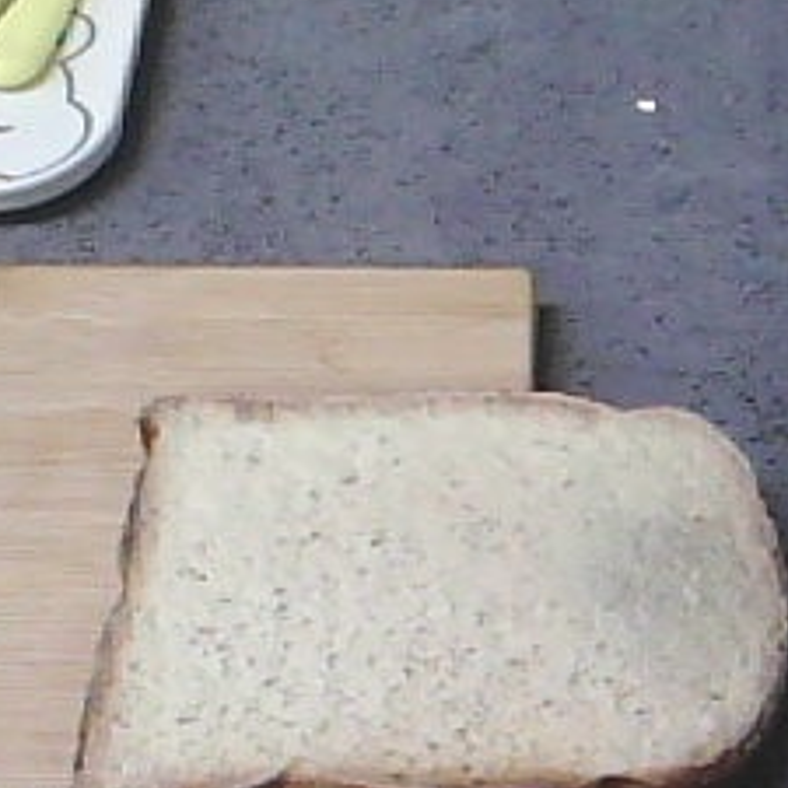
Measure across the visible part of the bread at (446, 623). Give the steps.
Actual span ≈ 13.6 cm
Edges: (105, 633), (787, 615)
Span in pixels = √((787 - 105)² + (633 - 615)²) = 682 px
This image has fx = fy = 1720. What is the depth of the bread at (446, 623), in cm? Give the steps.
Depth = focal length × actual span / span in pixels = 1720 × 13.6 / 682 = 34.3 cm
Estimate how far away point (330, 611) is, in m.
0.35
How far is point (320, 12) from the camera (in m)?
0.56
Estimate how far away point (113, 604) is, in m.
0.37
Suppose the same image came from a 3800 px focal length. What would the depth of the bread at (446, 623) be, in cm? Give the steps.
Depth = focal length × actual span / span in pixels = 3800 × 13.6 / 682 = 75.8 cm
